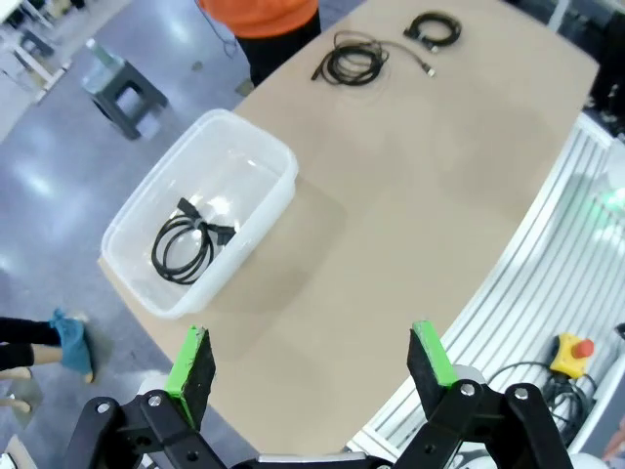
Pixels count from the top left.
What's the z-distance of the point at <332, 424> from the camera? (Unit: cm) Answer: roughly 51.5 centimetres
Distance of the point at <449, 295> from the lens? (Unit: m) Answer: roughly 0.546 metres
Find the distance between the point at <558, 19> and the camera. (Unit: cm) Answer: roughly 120.9 centimetres
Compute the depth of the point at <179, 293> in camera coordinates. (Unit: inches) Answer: roughly 23.3 inches
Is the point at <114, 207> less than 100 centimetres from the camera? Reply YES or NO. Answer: NO
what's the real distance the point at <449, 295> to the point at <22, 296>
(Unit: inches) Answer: roughly 95.3 inches
